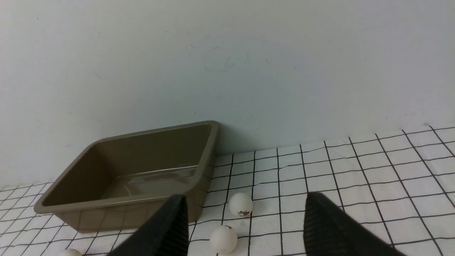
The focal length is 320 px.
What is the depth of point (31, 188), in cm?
83.7
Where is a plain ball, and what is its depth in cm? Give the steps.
Position in the image: (240, 202)
Edges: (228, 204), (252, 204)
Size in the image = 252 - 228 = 24 px
True size ≈ 4.0 cm
Distance from the camera = focal length * true size / size in the image = 320 * 4.0 / 24 = 53.3 cm
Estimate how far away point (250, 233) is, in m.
0.51
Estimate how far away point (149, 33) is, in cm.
59.5
